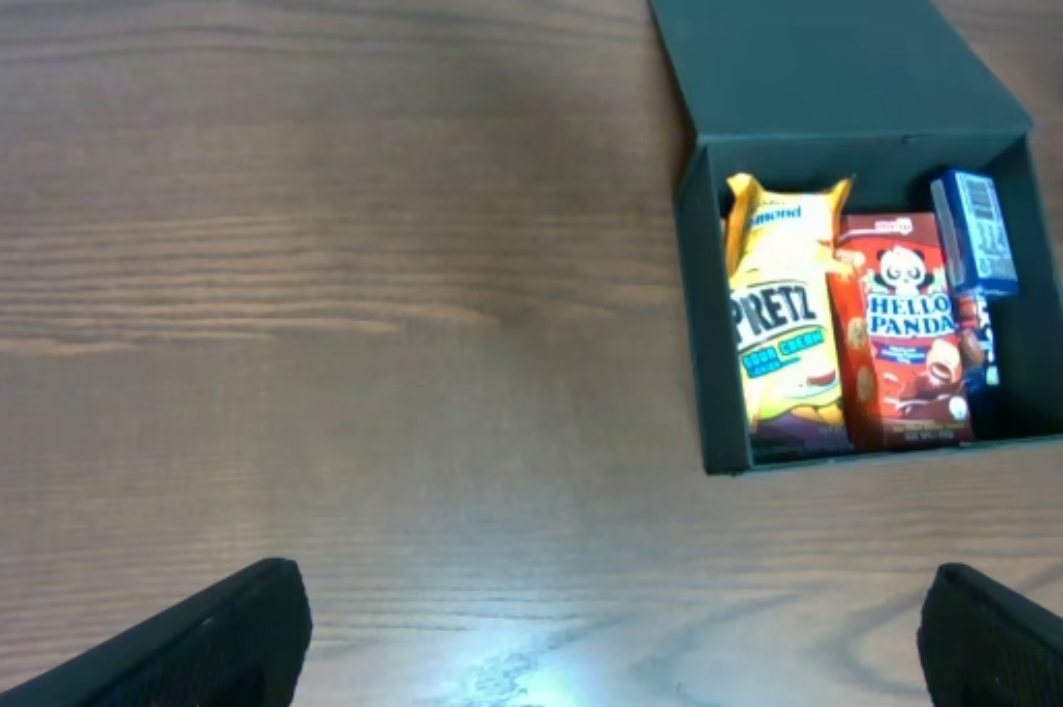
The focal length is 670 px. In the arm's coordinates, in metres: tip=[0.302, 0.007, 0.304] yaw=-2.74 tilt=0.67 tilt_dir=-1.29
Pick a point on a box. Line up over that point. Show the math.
Box: at (836, 83)
Spot straight below the gripper: (554, 525)
Gap right in the image ≈ 0.161 m
Gap up in the image ≈ 0.263 m
Image right, in the arm's axes = (cos(yaw), sin(yaw)) = (cos(-2.74), sin(-2.74)) = (-0.920, -0.391)
Image up, in the arm's axes = (-sin(yaw), cos(yaw)) = (0.391, -0.920)
Move = gap right · image right + gap up · image up = 0.161 · (-0.920, -0.391) + 0.263 · (0.391, -0.920) = (-0.045, -0.305) m
Target = tip + move = (0.302, 0.007) + (-0.045, -0.305) = (0.257, -0.298) m
Distance to move = √((-0.045)² + (-0.305)²) = 0.308 m
Lined up already (within 0.02 m)? 0.308 ≥ 0.02, so no
